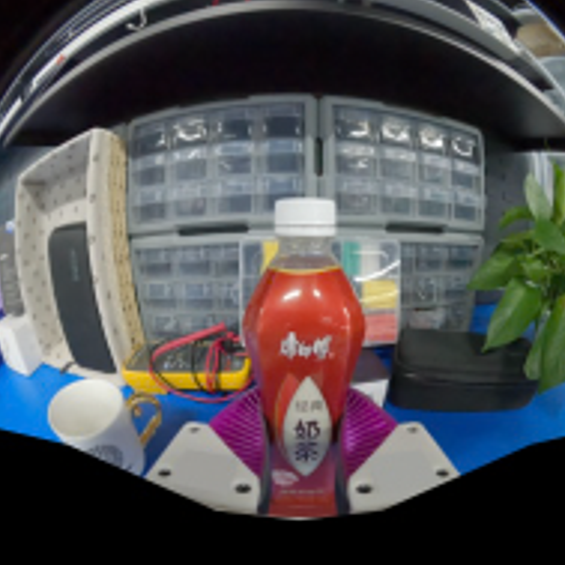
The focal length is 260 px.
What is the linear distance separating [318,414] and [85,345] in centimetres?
36.8

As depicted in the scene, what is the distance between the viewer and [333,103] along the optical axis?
29.0 cm

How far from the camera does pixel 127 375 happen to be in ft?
0.939

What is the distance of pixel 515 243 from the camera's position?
238 millimetres

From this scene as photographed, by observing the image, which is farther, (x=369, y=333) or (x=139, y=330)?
(x=139, y=330)

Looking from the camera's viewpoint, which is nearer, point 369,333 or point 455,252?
point 369,333

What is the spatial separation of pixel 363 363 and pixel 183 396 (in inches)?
8.88

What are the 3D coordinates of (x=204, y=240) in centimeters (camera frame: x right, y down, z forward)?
(-10.7, -5.7, 34.5)

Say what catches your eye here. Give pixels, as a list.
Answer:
- leafy green plant [563,273]
- red bottle [306,384]

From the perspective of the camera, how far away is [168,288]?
14.40 inches

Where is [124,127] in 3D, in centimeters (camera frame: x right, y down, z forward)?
(-25.5, -24.2, 29.5)

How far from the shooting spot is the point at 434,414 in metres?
0.242

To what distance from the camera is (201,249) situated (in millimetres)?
350

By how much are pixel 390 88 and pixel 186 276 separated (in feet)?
1.495

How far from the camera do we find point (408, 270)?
0.359 m

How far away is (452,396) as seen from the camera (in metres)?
0.227

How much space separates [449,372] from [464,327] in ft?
0.743

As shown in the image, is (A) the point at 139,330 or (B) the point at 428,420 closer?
(B) the point at 428,420
